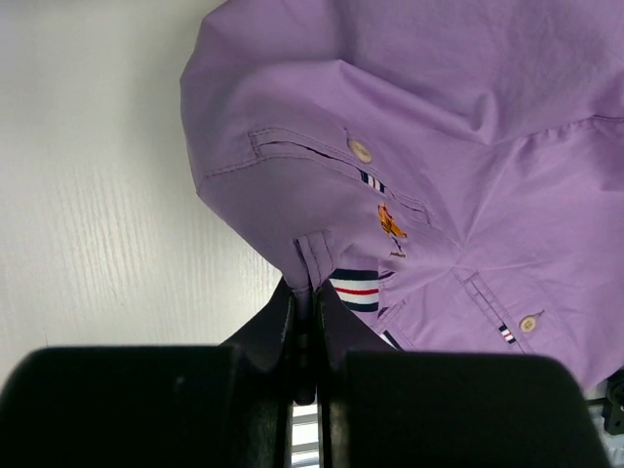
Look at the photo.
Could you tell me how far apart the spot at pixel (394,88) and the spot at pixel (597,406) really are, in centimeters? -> Somewhere around 39.0 cm.
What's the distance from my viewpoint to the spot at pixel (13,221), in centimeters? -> Around 24.9 cm.
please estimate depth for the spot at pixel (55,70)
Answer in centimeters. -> Looks like 23.3 cm.
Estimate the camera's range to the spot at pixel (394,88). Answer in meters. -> Roughly 0.239 m from the viewpoint.
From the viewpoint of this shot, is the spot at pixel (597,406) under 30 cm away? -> No.
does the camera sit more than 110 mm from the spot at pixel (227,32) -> Yes.
